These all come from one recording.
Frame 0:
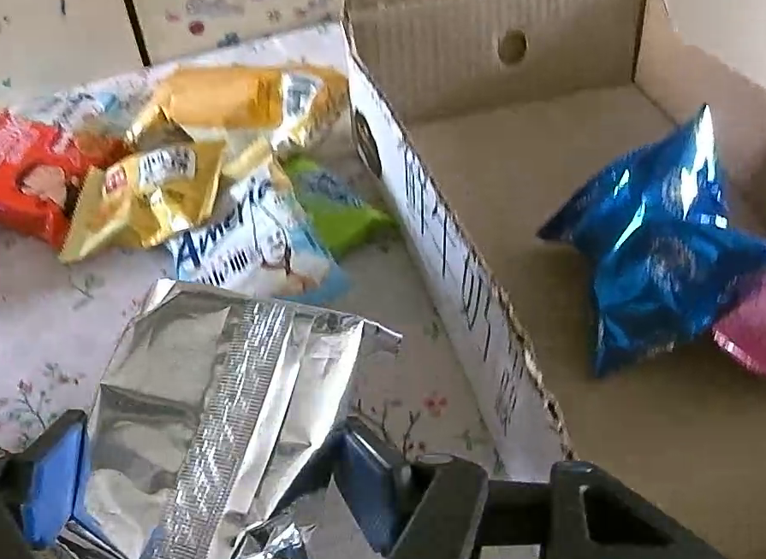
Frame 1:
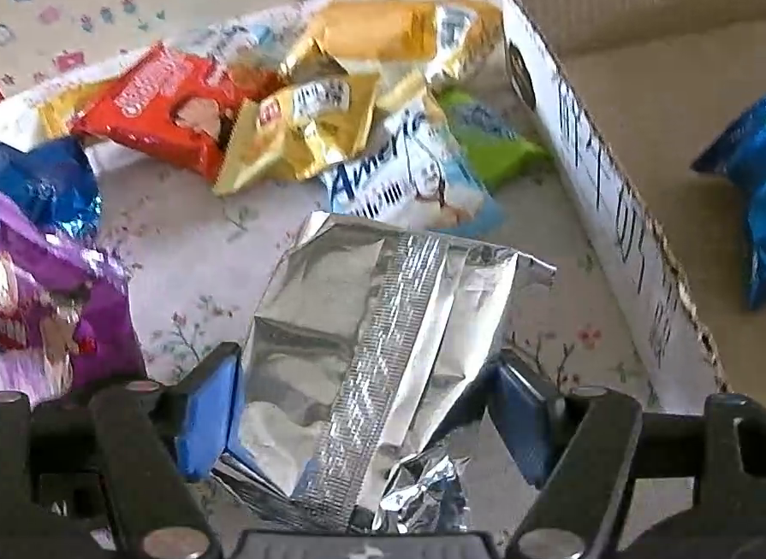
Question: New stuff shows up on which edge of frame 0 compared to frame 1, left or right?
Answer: Right

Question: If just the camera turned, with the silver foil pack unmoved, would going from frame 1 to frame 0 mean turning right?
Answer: Yes

